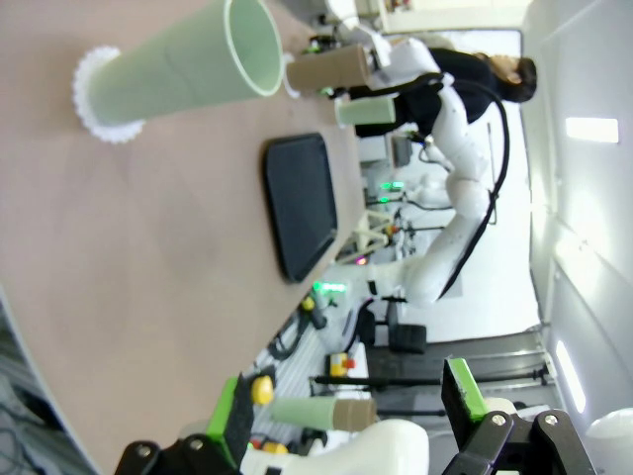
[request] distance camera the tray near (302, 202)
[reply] 70.0 cm
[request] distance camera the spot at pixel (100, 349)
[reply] 28.1 cm
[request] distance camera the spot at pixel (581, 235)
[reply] 273.1 cm
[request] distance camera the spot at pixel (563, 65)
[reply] 240.6 cm
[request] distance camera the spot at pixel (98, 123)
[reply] 27.9 cm
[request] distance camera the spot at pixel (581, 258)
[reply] 276.5 cm
